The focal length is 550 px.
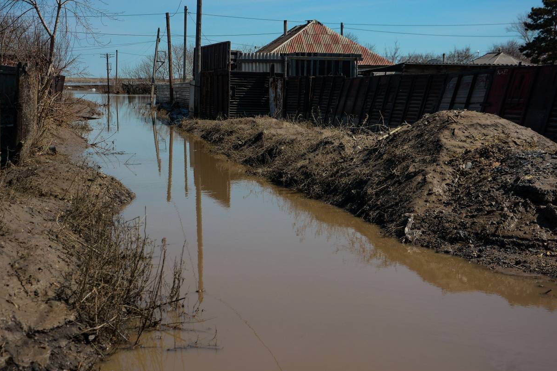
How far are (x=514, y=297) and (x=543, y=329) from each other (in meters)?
0.77

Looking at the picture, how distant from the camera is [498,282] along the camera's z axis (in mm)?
6286

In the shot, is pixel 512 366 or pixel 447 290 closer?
pixel 512 366

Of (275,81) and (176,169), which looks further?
(275,81)

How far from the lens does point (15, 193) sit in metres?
6.33

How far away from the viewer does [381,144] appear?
11214mm

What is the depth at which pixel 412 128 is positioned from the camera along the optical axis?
11.1 m

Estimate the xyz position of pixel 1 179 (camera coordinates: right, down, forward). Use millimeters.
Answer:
(-3399, -80, 6731)

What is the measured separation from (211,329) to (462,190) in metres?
5.10

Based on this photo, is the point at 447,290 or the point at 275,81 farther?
the point at 275,81

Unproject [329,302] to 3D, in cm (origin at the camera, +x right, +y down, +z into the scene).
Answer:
(53, 122, 570)

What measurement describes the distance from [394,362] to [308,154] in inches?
336

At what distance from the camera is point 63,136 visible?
16.2 m

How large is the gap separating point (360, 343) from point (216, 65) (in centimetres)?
2391

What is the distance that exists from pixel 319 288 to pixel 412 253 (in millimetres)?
1861

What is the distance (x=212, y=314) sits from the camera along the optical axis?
5340 millimetres

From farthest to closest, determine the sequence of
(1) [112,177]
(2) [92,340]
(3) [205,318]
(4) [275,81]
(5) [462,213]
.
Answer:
(4) [275,81] → (1) [112,177] → (5) [462,213] → (3) [205,318] → (2) [92,340]

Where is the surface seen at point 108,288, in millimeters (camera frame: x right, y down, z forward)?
(-1426, 860, 4604)

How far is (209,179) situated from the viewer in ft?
43.9

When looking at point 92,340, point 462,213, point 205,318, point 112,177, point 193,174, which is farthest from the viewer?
point 193,174

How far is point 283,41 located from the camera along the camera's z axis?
4171 cm

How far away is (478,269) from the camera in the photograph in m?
6.69

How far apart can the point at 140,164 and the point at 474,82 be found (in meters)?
8.91
